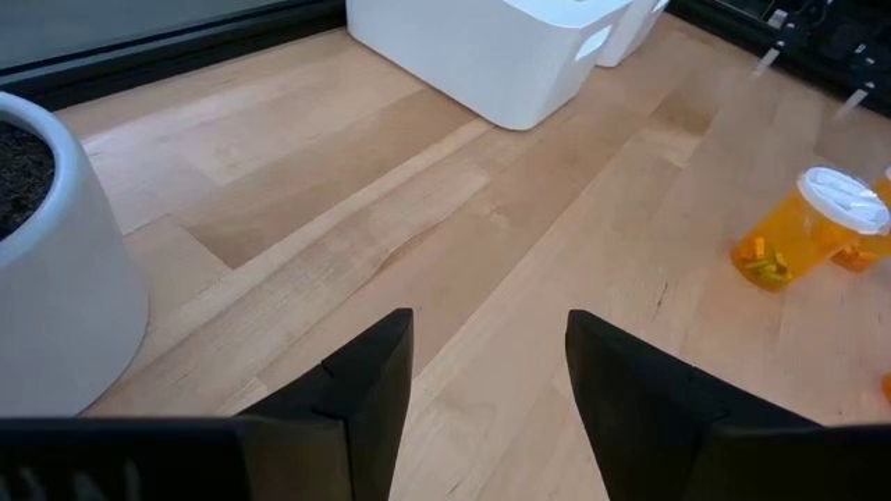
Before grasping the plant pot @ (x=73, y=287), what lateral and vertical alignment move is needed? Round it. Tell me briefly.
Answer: 12 cm to the left and 0 cm up to line up with the plant pot @ (x=73, y=287).
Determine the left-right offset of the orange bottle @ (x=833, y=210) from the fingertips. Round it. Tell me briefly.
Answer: It's 19 cm to the right.
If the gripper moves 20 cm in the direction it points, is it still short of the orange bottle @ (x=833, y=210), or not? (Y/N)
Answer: N.
